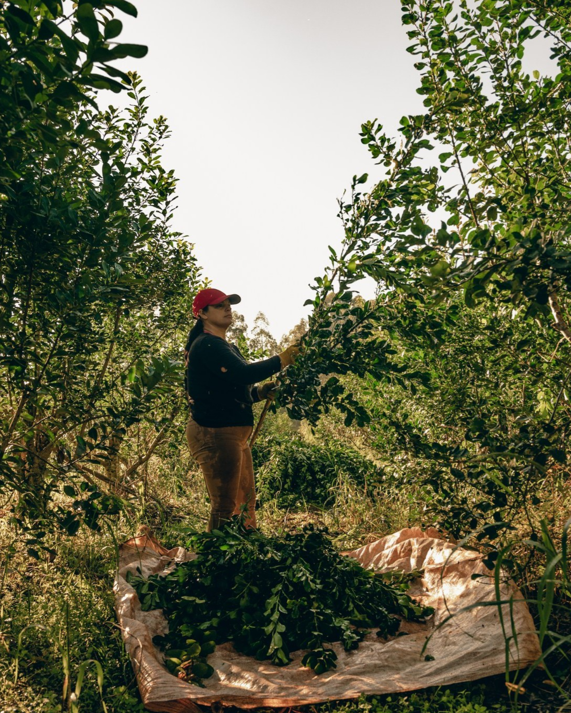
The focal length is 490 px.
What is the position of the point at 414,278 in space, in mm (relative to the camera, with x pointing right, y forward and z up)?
(722, 2756, 433)

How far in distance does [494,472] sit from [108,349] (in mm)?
4017

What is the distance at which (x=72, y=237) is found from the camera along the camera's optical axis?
221 centimetres

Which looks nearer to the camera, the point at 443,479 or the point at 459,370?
the point at 443,479

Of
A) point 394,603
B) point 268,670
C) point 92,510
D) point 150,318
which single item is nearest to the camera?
point 92,510

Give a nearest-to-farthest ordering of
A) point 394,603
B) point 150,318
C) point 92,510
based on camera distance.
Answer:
point 92,510 → point 394,603 → point 150,318

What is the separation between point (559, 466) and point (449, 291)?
7.12ft

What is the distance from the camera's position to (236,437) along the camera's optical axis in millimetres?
3830

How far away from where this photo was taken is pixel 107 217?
2.24m

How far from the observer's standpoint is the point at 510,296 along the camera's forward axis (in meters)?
1.98

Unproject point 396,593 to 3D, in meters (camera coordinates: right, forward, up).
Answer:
(0.72, 3.19, -1.53)

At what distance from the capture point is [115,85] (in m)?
1.36

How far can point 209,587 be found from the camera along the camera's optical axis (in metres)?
3.15

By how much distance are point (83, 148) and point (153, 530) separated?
4158 mm

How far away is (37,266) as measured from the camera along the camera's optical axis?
7.32ft

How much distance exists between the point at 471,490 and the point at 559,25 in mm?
2969

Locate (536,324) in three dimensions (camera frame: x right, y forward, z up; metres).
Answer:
(1.78, 3.51, 0.23)

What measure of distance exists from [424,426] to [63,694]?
2803 millimetres

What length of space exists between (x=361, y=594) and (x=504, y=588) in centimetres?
87

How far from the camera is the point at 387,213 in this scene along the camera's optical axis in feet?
9.71

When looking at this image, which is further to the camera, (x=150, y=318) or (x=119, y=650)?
(x=150, y=318)

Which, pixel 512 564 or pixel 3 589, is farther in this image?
pixel 3 589

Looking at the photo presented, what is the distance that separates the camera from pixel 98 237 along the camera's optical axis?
7.23ft
